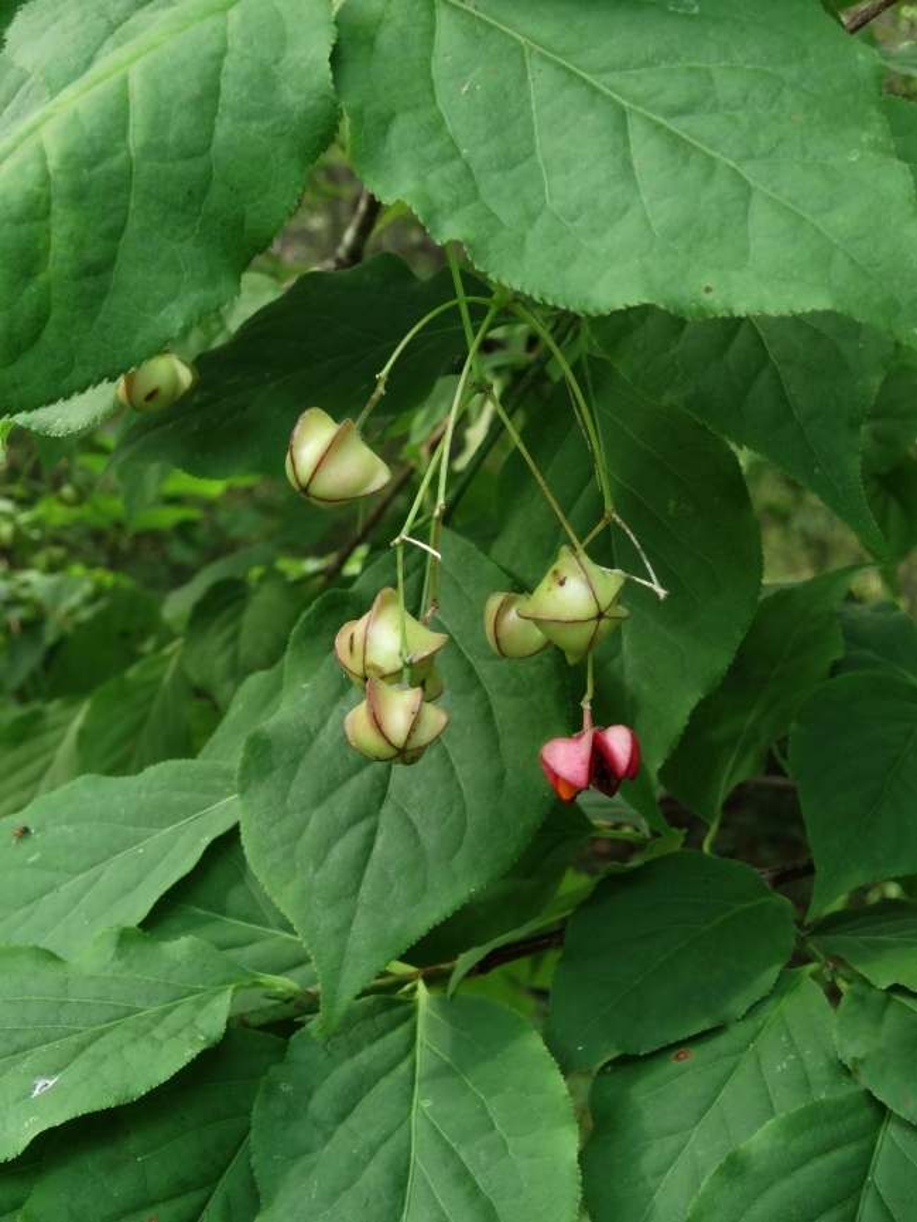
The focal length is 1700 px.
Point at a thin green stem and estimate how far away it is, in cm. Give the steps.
Location: (575, 392)
Opposite edges: (516, 301), (612, 510)
Apparent size = sqrt((612 - 516)**2 + (510 - 301)**2) = 230 px
Physical size ~ 2.8 cm
Distance from the camera = focal length * physical size / apparent size = 1700 * 2.8 / 230 = 20.7 cm
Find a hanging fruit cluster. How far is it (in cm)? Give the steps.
Location: (510, 618)
Opposite edges: (387, 363), (565, 800)
Apparent size = sqrt((565 - 387)**2 + (800 - 363)**2) = 472 px
Physical size ~ 5.3 cm
Distance from the camera = focal length * physical size / apparent size = 1700 * 5.3 / 472 = 19.1 cm
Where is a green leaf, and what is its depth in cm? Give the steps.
Location: (387, 813)
Opposite edges: (324, 1012), (493, 567)
Apparent size = sqrt((493 - 324)**2 + (1012 - 567)**2) = 476 px
Physical size ~ 5.5 cm
Distance from the camera = focal length * physical size / apparent size = 1700 * 5.5 / 476 = 19.6 cm
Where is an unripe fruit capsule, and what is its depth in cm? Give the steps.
Location: (575, 605)
Opposite edges: (571, 666), (581, 555)
Apparent size = sqrt((581 - 571)**2 + (666 - 555)**2) = 111 px
Physical size ~ 1.2 cm
Distance from the camera = focal length * physical size / apparent size = 1700 * 1.2 / 111 = 18.4 cm
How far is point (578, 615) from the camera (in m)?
0.188
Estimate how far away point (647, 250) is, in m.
0.165
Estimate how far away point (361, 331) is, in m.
0.236
